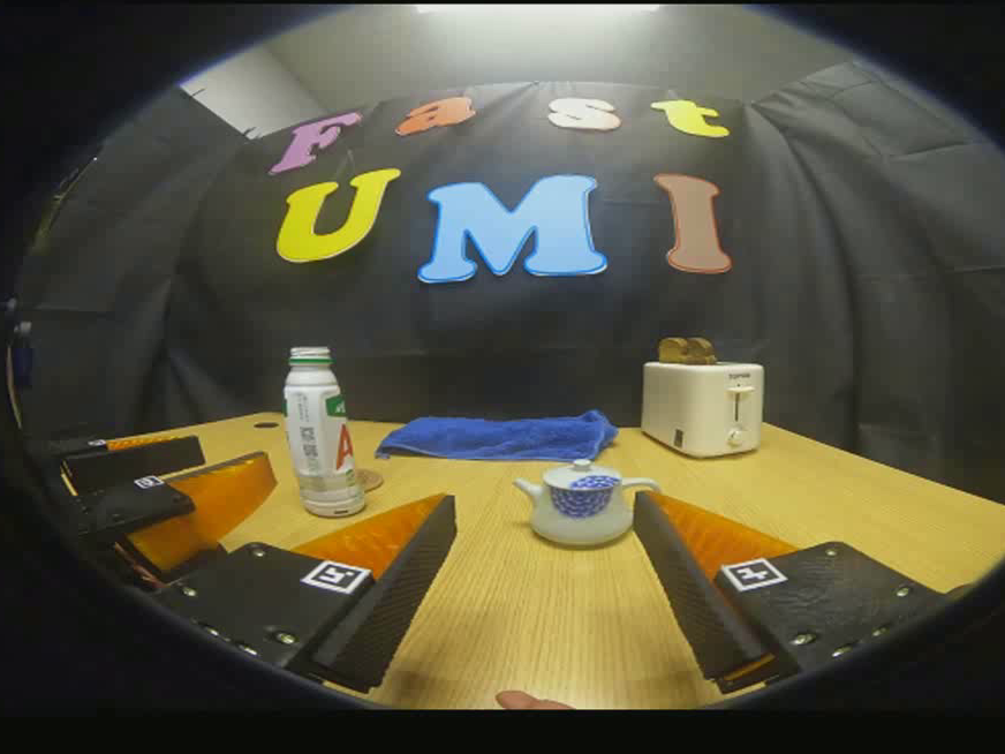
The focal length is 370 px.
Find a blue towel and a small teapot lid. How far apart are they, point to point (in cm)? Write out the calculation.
Blue towel: at (534, 439), depth ≈ 53.6 cm
Small teapot lid: at (584, 476), depth ≈ 26.9 cm
Gap in the image plane ≈ 4.1 cm
Depth gap = 53.6 - 26.9 = 26.7 cm
Distance = sqrt(gap in the image plane^2 + depth gap^2) = sqrt(4.1^2 + 26.7^2) = 27.0 cm
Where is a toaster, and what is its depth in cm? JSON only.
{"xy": [702, 399], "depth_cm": 45.3}
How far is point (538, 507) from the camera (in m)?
0.278
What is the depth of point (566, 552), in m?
0.250
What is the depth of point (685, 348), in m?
0.540
